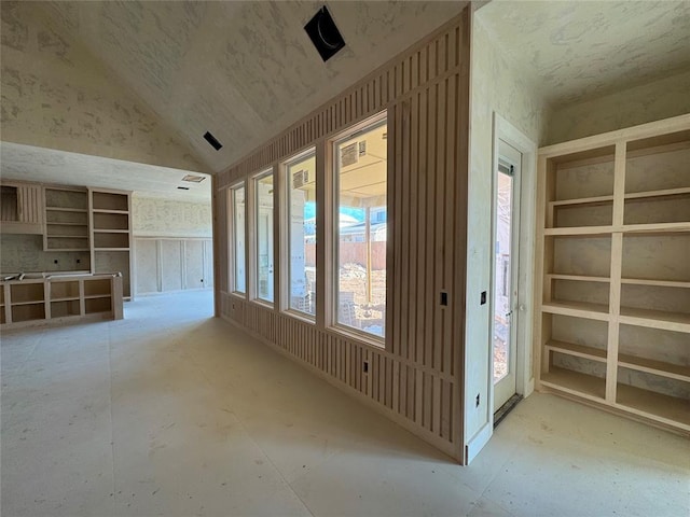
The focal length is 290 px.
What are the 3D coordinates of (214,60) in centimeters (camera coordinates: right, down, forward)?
(-146, -221, 320)

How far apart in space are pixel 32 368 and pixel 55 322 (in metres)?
2.45

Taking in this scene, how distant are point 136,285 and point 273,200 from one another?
6.74 meters

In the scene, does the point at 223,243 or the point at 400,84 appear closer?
the point at 400,84

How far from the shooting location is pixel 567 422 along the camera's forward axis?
7.61 ft

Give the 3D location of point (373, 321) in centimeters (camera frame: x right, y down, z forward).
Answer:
(27, 59, 268)

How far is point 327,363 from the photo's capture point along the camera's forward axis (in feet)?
9.82

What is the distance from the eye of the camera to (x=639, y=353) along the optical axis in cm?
260

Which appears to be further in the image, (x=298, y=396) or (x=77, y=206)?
(x=77, y=206)

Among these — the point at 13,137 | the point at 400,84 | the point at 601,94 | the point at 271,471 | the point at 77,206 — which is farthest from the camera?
the point at 77,206

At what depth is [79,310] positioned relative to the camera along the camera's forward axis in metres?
5.51

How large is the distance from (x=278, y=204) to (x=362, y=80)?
1816 mm

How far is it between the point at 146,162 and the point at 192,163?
748 mm

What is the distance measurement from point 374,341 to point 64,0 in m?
5.63

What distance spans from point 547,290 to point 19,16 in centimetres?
741

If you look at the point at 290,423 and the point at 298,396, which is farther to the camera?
the point at 298,396

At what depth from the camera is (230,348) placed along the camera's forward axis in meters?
4.02

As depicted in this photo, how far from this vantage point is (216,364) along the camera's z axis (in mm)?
3461

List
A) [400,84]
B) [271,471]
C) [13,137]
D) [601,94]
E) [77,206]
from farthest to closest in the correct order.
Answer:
[77,206] > [13,137] > [601,94] > [400,84] > [271,471]

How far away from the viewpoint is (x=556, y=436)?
215cm

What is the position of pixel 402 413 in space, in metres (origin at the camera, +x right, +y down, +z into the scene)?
(0.45, 1.21, 2.24)

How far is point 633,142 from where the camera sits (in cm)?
235

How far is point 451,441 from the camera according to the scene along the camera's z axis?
6.32 feet
